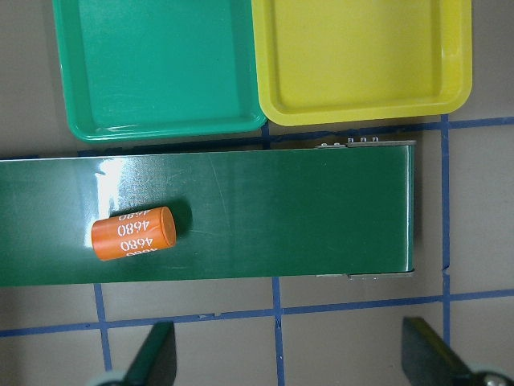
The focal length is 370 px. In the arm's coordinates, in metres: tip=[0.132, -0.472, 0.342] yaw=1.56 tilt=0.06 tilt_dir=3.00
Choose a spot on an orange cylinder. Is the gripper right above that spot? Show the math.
Orange cylinder: at (145, 231)
Going straight down, the gripper lands at: (268, 229)
Error right in the image ≈ -0.135 m
Error up in the image ≈ 0.006 m
Image right, in the arm's axes = (cos(yaw), sin(yaw)) = (cos(1.56), sin(1.56)) = (0.011, 1.000)
Image up, in the arm's axes = (-sin(yaw), cos(yaw)) = (-1.000, 0.011)
Move = error right * image right + error up * image up = -0.135 * (0.011, 1.000) + 0.006 * (-1.000, 0.011) = (-0.007, -0.135) m
New position = tip + move = (0.132, -0.472) + (-0.007, -0.135) = (0.125, -0.607) m
Distance to move = sqrt((-0.007)^2 + (-0.135)^2) = 0.135 m
Lined up (within 0.02 m)? 0.135 >= 0.02, so no
